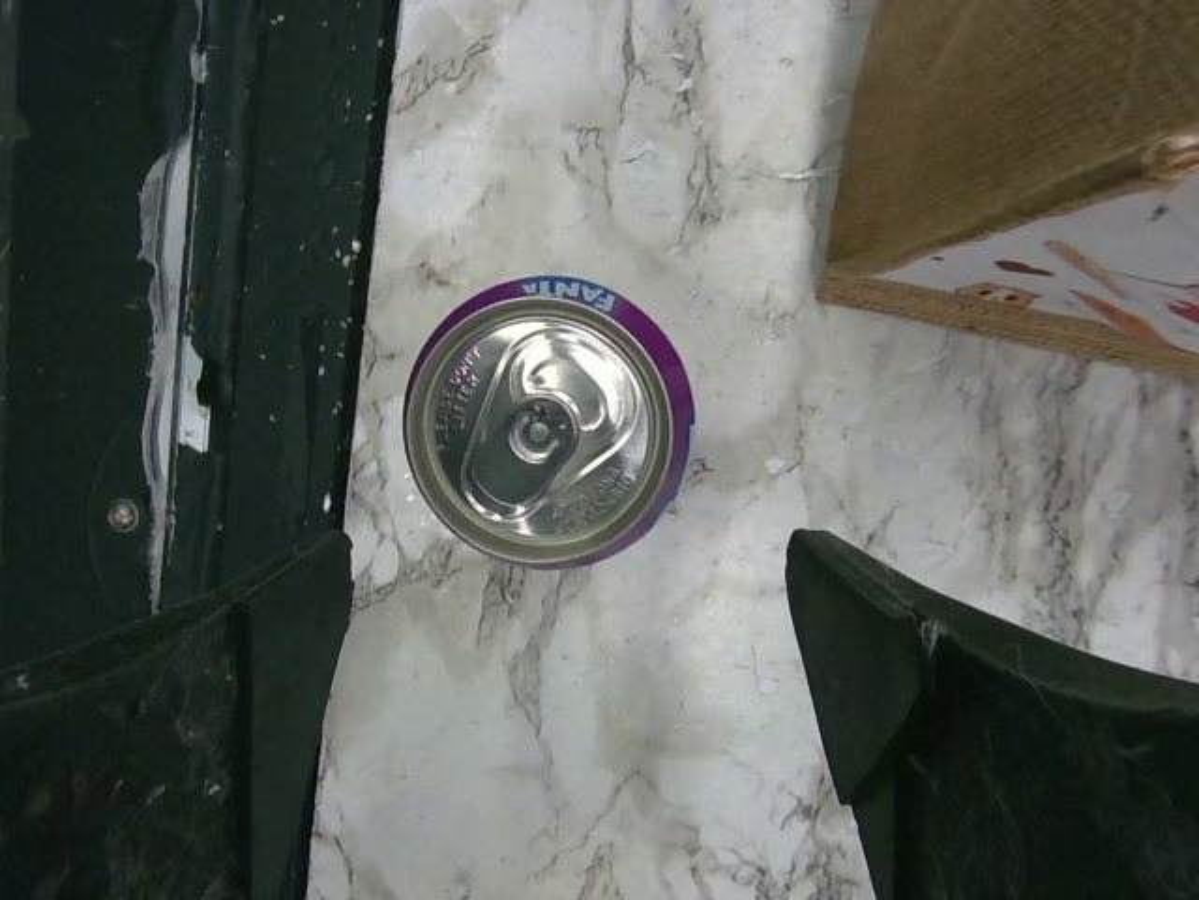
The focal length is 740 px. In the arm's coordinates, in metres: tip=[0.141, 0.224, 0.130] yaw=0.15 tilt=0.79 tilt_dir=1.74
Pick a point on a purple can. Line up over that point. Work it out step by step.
Purple can: pixel (547, 402)
Going straight down, the gripper lands at: (569, 542)
Gap right in the picture: about -0.004 m
Gap up in the picture: about 0.029 m
Picture right, in the arm's axes = (cos(yaw), sin(yaw)) = (cos(0.15), sin(0.15)) = (0.989, 0.149)
Picture up, in the arm's axes = (-sin(yaw), cos(yaw)) = (-0.149, 0.989)
Move = gap right * picture right + gap up * picture up = -0.004 * (0.989, 0.149) + 0.029 * (-0.149, 0.989) = (-0.008, 0.028) m
Target = tip + move = (0.141, 0.224) + (-0.008, 0.028) = (0.133, 0.252) m
Length of the move = sqrt((-0.008)^2 + 0.028^2) = 0.029 m
Lined up before the move (within 0.02 m)? 0.029 >= 0.02, so no
